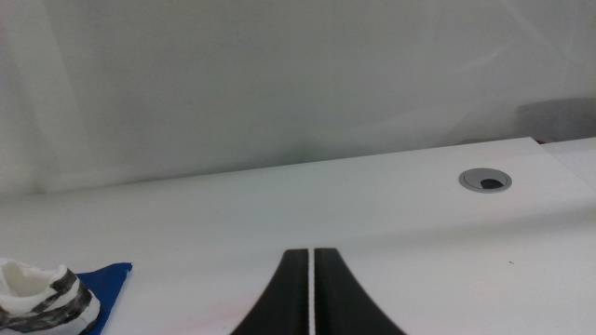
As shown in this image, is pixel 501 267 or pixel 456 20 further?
pixel 456 20

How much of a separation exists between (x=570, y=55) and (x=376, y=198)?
348 millimetres

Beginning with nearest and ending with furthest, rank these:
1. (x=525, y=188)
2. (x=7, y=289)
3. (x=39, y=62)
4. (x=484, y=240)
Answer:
(x=7, y=289)
(x=484, y=240)
(x=525, y=188)
(x=39, y=62)

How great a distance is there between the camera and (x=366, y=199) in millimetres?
477

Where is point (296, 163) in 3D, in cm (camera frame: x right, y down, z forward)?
(-0.2, -0.5, 60.3)

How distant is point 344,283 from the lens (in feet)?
0.286

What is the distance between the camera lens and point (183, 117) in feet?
1.845

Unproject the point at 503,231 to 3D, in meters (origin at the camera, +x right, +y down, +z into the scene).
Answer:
(0.194, 0.061, 0.400)

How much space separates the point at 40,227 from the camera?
53.4cm

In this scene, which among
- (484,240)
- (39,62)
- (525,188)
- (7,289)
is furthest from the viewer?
(39,62)

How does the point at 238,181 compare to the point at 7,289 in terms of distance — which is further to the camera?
the point at 238,181

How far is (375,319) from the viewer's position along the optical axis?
2.86 inches

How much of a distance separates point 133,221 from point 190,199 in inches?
2.78

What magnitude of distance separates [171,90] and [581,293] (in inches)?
19.00

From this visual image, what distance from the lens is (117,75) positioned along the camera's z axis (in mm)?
541

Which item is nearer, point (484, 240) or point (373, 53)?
point (484, 240)

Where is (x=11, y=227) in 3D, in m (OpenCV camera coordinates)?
(-0.368, 0.078, 0.543)

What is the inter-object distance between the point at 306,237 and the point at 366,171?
0.496 feet

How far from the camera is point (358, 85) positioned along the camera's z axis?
55.7cm

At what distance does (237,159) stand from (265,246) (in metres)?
0.200

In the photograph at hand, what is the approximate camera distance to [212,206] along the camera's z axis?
50.8cm

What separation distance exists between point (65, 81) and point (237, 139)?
0.229 metres

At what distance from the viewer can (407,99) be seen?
573 millimetres
